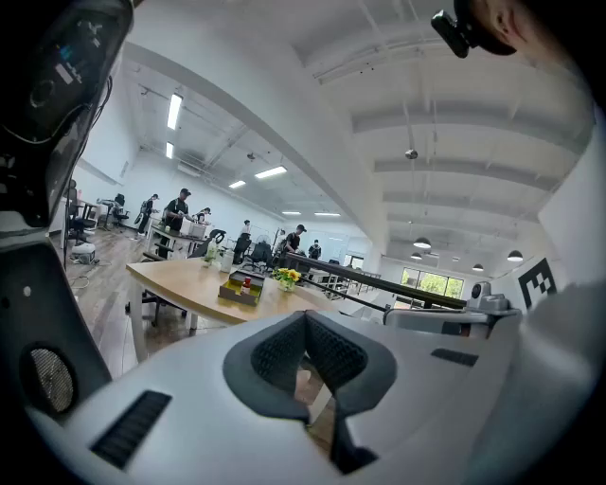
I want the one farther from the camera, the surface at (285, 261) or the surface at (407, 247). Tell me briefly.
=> The surface at (407, 247), I'd say.
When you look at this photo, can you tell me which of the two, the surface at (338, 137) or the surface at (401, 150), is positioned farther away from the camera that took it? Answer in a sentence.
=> The surface at (401, 150) is further away.
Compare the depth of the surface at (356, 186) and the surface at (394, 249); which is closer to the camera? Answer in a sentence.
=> The surface at (356, 186) is nearer.
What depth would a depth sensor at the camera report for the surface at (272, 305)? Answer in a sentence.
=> The depth is 2.3 ft.
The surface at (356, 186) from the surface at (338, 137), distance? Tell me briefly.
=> 3.6 ft
